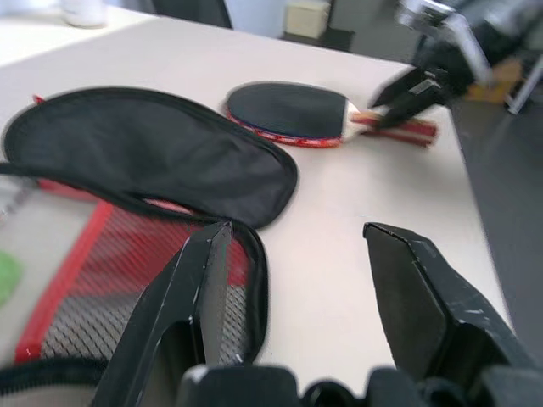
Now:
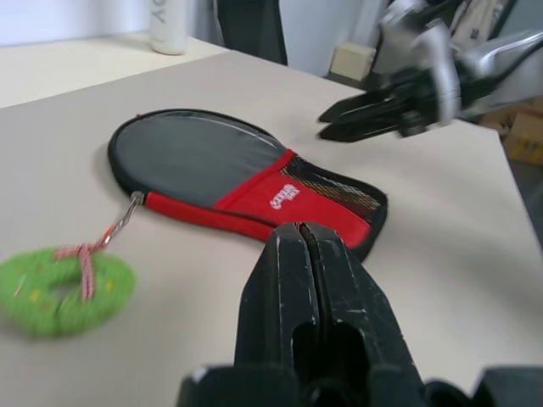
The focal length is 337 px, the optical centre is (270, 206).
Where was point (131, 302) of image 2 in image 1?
[17, 294]
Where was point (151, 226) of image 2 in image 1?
[48, 211]
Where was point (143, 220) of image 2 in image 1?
[40, 205]
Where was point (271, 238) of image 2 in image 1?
on the gripper
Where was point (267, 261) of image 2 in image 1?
on the gripper
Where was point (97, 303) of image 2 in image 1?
out of view
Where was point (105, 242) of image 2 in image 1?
out of view
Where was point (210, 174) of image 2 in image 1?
[120, 148]
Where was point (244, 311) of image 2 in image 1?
on the gripper
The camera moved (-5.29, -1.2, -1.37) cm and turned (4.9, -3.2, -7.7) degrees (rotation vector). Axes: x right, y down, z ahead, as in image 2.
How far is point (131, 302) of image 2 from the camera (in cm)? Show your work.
In image 1: (17, 294)
Lens distortion: small
Corrected for the turn = (17, 294) rotated by (-4.9, 3.2, 7.7) degrees = (29, 288)
Parallax in x = 29 - 131 = -102 px
Pixels from centre = 29 - 270 = -241 px
Depth = (focal length * move right - pixels from centre * move ahead) / parallax = (337 * (-5.29) - (-241) * (-1.37)) / (-102) = (-1782.73 - 330.17) / (-102) = -2112.9 / (-102) = 20.7 cm
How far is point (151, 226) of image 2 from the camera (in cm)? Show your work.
In image 1: (48, 211)
Lens distortion: small
Corrected for the turn = (48, 211) rotated by (-4.9, 3.2, 7.7) degrees = (73, 212)
Parallax in x = 73 - 151 = -78 px
Pixels from centre = 73 - 270 = -197 px
Depth = (focal length * move right - pixels from centre * move ahead) / parallax = (337 * (-5.29) - (-197) * (-1.37)) / (-78) = (-1782.73 - 269.89) / (-78) = -2052.62 / (-78) = 26.3 cm
